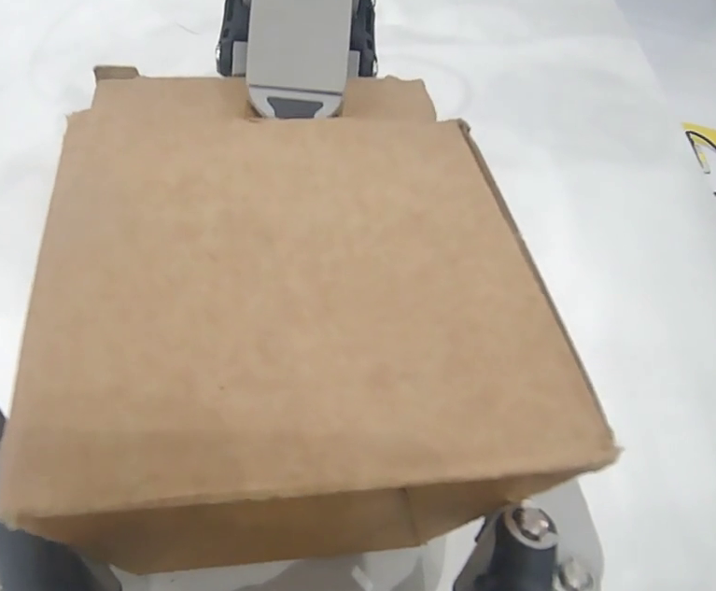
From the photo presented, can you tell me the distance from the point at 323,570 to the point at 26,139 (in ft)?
0.719

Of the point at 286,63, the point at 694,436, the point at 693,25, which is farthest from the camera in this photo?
the point at 693,25

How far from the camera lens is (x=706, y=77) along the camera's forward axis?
1.801m

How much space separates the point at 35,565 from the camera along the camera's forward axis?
0.056m

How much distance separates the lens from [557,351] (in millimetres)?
76

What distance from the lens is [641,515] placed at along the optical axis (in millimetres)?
140

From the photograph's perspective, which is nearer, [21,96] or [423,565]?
[423,565]

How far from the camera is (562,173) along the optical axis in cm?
24.9

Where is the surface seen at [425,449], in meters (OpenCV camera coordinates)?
(0.010, 0.021, 0.062)

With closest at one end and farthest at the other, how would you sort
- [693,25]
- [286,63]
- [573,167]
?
[286,63] < [573,167] < [693,25]

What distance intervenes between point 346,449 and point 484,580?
0.128 feet

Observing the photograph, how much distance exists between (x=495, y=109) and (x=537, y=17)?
14.0cm

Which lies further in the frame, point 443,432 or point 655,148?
point 655,148

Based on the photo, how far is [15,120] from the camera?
0.198 meters

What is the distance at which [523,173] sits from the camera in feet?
0.794

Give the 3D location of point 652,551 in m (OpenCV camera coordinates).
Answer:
(0.089, 0.076, 0.133)

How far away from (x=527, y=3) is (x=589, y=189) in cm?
20.9

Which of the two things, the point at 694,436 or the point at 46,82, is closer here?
the point at 694,436

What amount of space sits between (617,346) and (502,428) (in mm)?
141

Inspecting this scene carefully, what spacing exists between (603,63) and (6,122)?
35.7cm

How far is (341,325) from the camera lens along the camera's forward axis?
0.237ft

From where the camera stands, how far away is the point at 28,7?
26.2cm

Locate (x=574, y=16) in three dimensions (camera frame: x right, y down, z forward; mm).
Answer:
(156, -201, 376)
